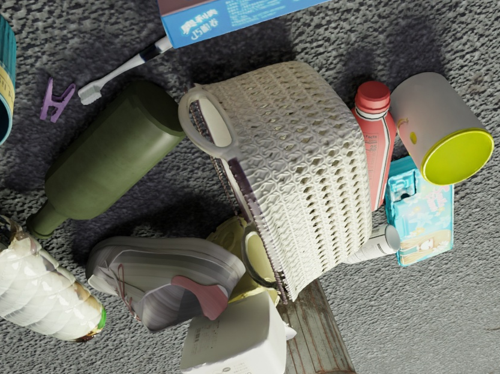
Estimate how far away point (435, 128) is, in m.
0.578
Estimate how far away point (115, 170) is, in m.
0.521
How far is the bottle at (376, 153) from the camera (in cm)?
64.6
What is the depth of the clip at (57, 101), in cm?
52.1
